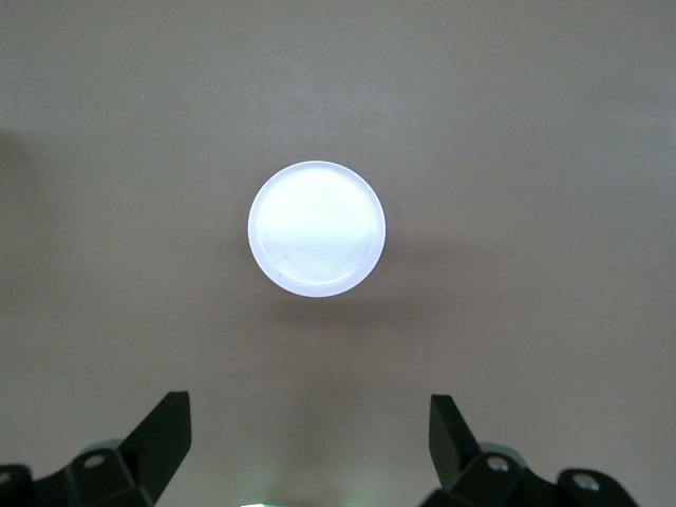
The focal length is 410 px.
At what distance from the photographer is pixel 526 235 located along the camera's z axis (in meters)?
0.569

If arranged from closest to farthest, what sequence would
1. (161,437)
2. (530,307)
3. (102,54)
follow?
(161,437), (102,54), (530,307)

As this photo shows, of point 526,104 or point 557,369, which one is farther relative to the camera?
point 557,369

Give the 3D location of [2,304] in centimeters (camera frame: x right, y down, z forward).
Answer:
(-48.0, 7.0, 57.5)

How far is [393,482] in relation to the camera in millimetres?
642

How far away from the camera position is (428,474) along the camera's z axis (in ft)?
2.097

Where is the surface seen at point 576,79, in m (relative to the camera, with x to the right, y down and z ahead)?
(0.308, -0.230, 0.529)

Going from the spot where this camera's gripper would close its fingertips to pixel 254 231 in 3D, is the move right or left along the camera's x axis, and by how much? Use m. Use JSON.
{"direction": "left", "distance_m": 0.105}

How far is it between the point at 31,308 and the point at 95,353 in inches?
4.24

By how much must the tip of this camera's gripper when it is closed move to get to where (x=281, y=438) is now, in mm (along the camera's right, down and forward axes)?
(-80, 222, 461)

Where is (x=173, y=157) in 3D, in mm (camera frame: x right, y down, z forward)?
(-222, -129, 540)

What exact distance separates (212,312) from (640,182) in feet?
2.043

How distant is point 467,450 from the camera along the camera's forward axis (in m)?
0.114

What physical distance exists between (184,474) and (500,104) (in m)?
0.715

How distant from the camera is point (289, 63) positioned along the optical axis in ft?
1.705

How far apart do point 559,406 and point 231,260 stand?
53.7 cm

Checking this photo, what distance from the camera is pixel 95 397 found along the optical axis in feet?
1.986

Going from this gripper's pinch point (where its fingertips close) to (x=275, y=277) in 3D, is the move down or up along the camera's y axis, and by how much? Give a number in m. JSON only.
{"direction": "up", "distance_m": 0.030}

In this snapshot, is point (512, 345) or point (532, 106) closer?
point (532, 106)

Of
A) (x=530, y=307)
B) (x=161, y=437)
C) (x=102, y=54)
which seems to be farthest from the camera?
(x=530, y=307)

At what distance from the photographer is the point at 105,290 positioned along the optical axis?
57.4cm

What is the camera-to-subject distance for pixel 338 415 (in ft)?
2.029

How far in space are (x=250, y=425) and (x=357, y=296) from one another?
25.9 cm

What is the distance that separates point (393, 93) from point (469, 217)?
0.194 meters

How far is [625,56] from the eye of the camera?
0.524 meters

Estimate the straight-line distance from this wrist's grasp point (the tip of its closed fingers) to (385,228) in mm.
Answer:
404
